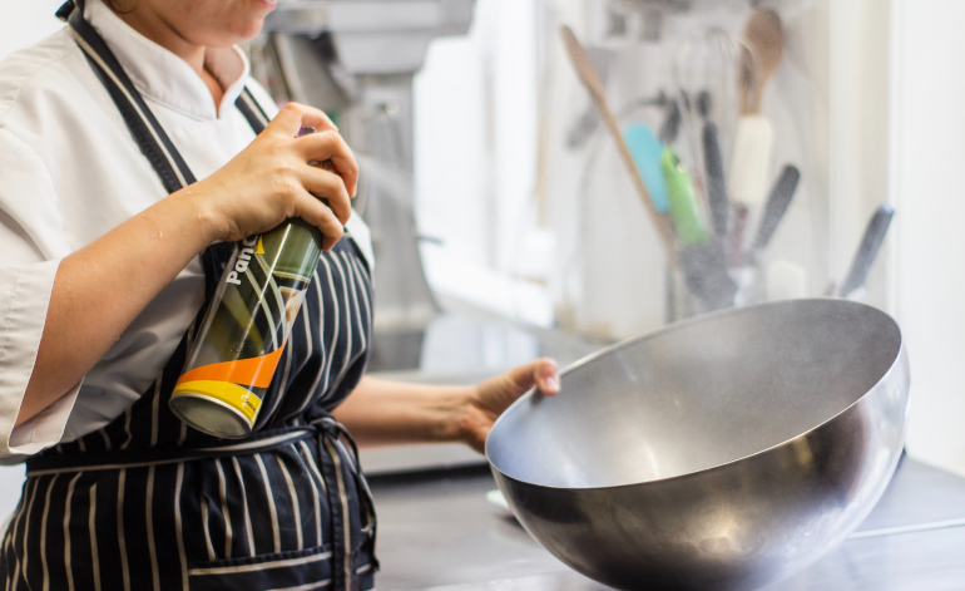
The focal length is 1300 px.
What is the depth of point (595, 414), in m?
1.256
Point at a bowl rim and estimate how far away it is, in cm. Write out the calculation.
Pixel: (688, 324)
Opposite edges: (485, 448), (902, 335)
Apparent span = sqrt((902 - 485)^2 + (448 - 335)^2) = 432 px
Real span ≈ 40.9 cm
Depth = focal length * real span / apparent span = 1300 * 40.9 / 432 = 123.1 cm
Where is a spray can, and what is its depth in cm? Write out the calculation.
Pixel: (247, 329)
Opposite edges: (202, 429), (322, 163)
Apparent span = sqrt((322 - 202)^2 + (429 - 163)^2) = 292 px
Real span ≈ 22.5 cm
Depth = focal length * real span / apparent span = 1300 * 22.5 / 292 = 100.2 cm
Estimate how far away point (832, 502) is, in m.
0.979
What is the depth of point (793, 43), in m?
1.747
